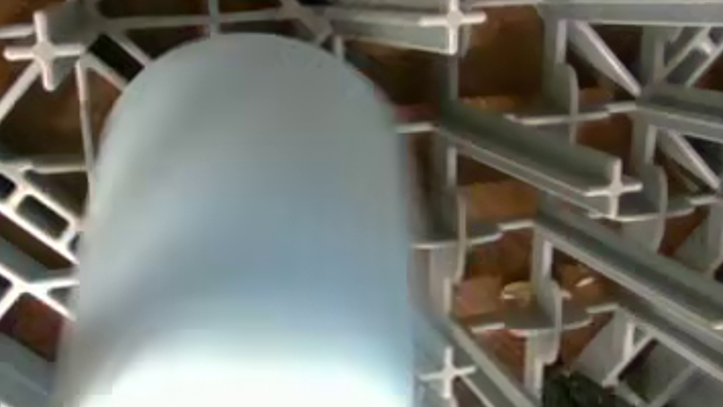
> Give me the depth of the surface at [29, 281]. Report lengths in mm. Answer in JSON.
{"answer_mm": 193}
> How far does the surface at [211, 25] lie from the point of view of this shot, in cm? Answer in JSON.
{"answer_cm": 19}
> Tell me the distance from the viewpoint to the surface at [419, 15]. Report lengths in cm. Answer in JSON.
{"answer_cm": 13}
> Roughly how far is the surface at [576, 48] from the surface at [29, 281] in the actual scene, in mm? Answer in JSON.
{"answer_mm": 193}
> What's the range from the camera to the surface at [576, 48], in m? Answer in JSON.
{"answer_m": 0.23}
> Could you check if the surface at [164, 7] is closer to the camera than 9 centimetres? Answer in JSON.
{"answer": false}
